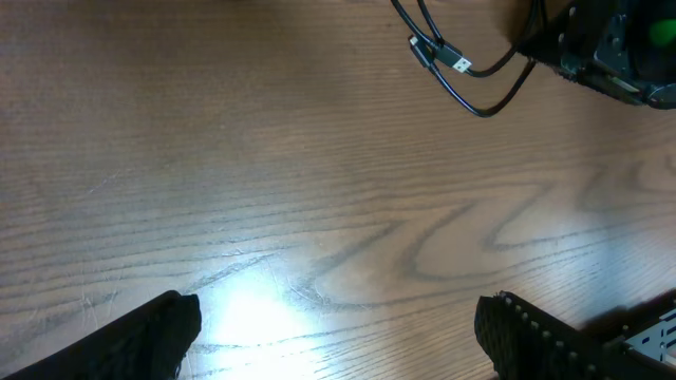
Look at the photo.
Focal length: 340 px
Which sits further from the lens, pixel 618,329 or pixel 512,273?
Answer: pixel 618,329
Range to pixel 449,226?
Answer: 32.4 cm
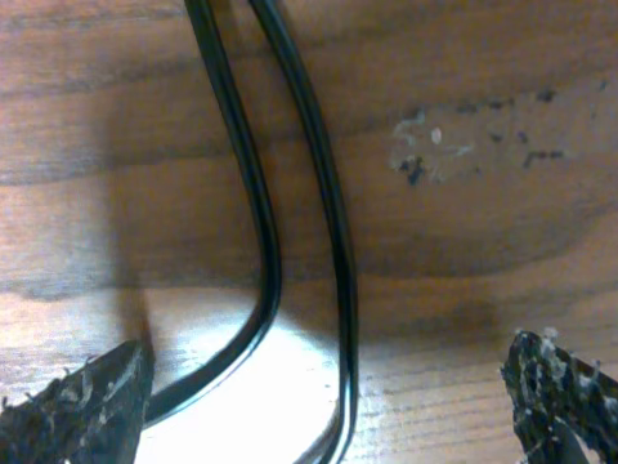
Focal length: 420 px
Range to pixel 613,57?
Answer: 8.6 cm
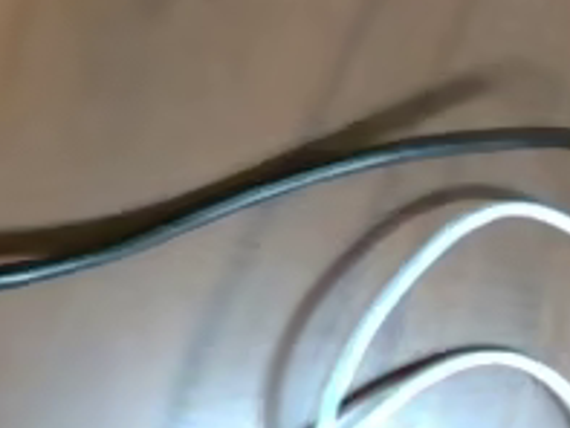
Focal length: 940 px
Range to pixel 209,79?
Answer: 18.2 cm
